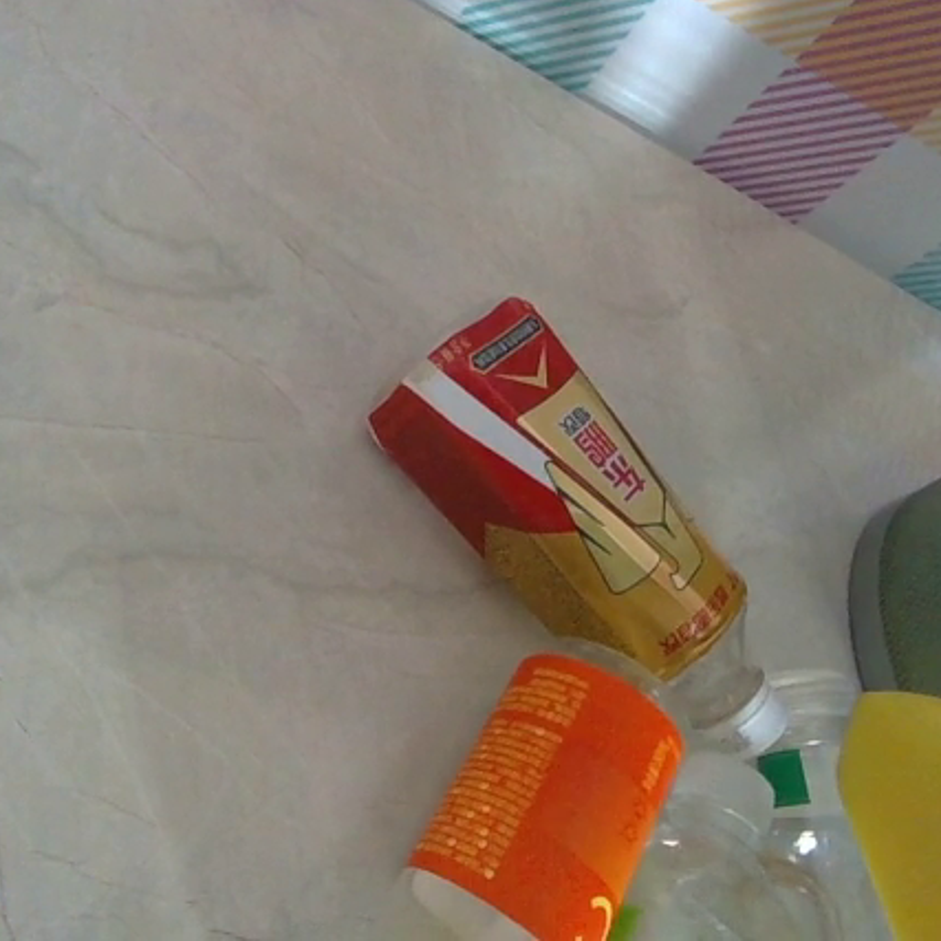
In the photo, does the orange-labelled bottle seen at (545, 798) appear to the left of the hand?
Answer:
no
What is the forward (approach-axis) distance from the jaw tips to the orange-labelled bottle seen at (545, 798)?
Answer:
10.2 centimetres
